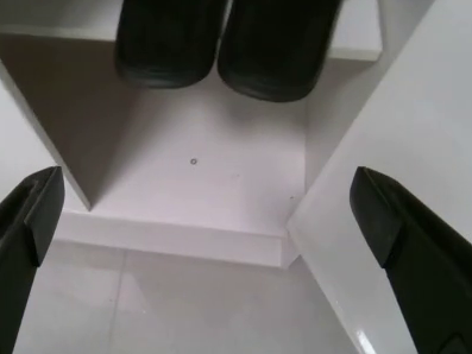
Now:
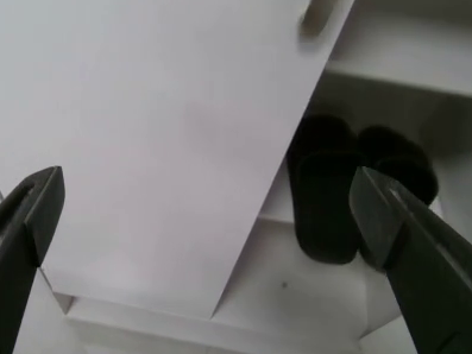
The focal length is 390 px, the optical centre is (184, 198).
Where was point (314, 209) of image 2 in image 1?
[140, 2]
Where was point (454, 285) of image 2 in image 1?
on the gripper
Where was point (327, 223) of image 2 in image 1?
[159, 21]
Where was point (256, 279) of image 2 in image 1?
[155, 157]
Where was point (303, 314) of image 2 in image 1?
[215, 197]
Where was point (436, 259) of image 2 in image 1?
on the gripper
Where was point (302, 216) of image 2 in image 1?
[120, 16]
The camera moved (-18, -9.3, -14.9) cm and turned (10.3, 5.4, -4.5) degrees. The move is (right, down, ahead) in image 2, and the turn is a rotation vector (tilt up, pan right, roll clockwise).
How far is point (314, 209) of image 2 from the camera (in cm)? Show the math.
Match in image 1: (140, 2)
Lens distortion: small
With the camera's turn undone = (140, 2) rotated by (-10.3, -5.4, 4.5) degrees = (119, 77)
Disparity in x = 119 - 314 = -195 px
Pixels from centre = 119 - 184 = -65 px
Depth = (focal length * move right - pixels from centre * move ahead) / disparity = (390 * (-18) - (-65) * (-14.9)) / (-195) = (-7020 - 968.5) / (-195) = -7988.5 / (-195) = 41.0 cm
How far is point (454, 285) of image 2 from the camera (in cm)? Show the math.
Match in image 1: it moves with the camera, so can't triangulate
Estimated depth: about 8.0 cm
